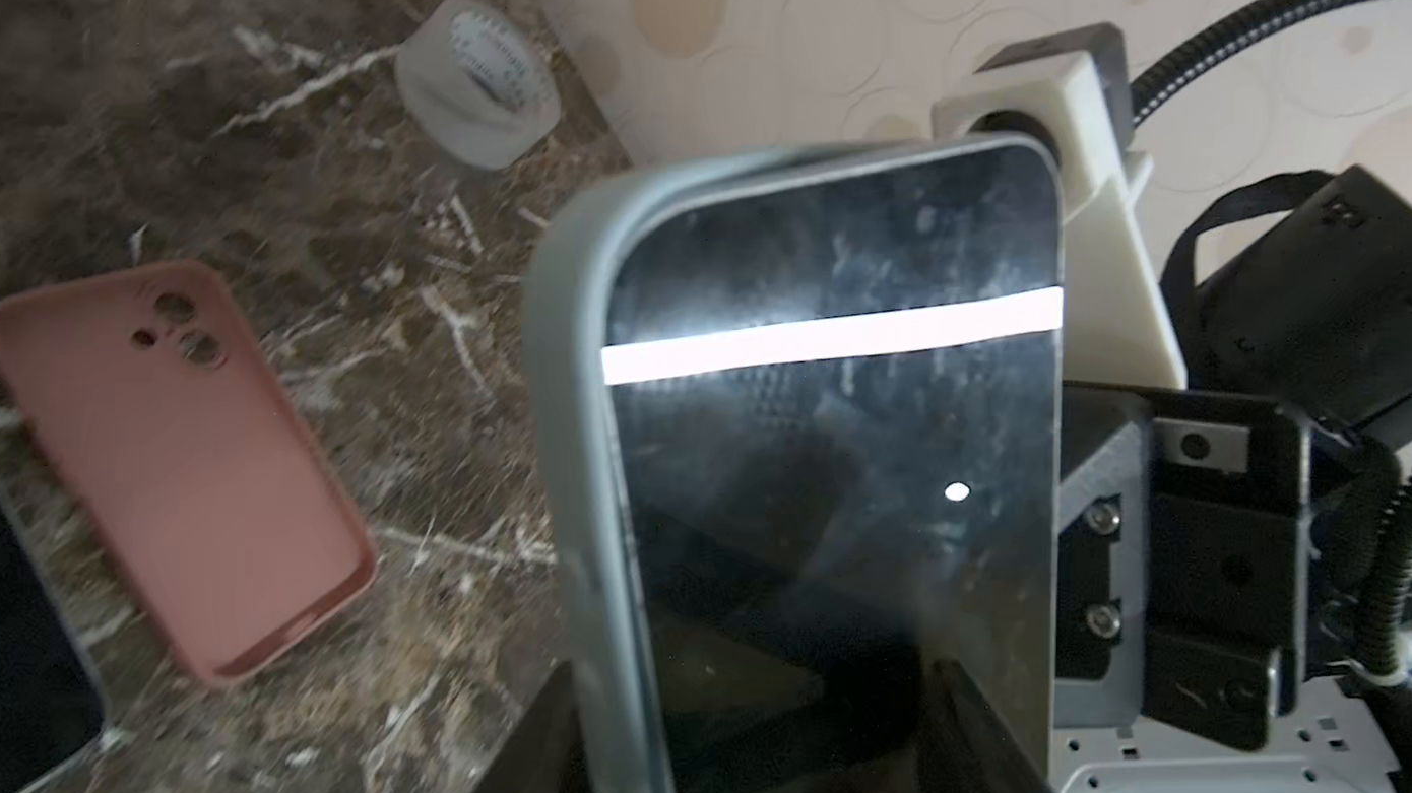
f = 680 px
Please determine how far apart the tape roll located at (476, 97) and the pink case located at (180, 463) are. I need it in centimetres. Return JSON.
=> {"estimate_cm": 25.1}
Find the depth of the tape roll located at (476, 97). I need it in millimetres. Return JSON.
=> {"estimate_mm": 430}
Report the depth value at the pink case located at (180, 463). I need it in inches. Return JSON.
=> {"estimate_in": 10.3}
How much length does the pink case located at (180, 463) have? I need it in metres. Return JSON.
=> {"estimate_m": 0.152}
